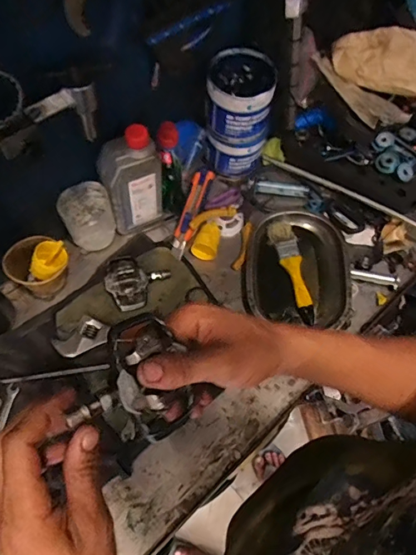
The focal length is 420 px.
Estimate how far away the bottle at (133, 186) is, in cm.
60.6
